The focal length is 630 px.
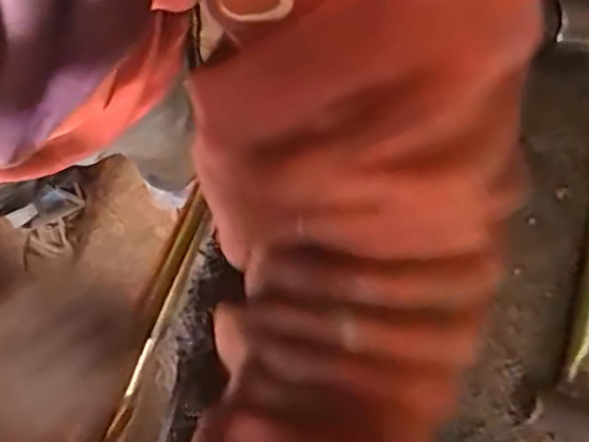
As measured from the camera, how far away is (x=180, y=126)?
642 mm

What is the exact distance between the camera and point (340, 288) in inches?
7.95

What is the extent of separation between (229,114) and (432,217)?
83 millimetres

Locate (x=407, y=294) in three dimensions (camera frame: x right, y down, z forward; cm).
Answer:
(3.5, 2.3, 20.6)

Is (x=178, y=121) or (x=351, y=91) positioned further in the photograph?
(x=178, y=121)

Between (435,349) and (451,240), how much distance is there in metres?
0.035

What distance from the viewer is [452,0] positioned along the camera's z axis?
176 mm

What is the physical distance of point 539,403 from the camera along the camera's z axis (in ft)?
1.436

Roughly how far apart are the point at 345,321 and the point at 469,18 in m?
0.096

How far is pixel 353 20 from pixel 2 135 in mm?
159

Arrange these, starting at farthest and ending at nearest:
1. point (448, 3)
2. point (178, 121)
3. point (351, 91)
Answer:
point (178, 121) → point (351, 91) → point (448, 3)

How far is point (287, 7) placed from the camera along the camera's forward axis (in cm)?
19.7

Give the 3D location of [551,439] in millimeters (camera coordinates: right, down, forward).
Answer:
(176, 150, 464)

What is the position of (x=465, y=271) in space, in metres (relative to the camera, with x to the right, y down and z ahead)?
(0.055, 0.016, 0.212)

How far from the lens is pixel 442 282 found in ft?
0.688

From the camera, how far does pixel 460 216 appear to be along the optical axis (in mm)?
207

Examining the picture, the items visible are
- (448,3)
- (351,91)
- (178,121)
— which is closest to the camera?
(448,3)

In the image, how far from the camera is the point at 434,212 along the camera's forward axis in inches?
8.01

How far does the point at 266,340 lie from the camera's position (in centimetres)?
21.1

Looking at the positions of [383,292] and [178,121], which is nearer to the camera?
[383,292]

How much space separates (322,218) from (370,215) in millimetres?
15

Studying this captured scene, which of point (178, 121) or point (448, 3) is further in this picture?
point (178, 121)

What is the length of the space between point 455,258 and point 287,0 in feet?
0.321
